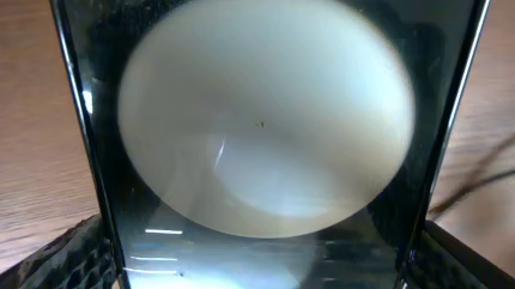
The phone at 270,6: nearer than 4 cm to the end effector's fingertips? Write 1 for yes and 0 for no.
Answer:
0
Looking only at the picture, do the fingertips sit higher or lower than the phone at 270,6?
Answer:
lower
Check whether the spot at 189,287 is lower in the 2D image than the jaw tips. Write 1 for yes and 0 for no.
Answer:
1
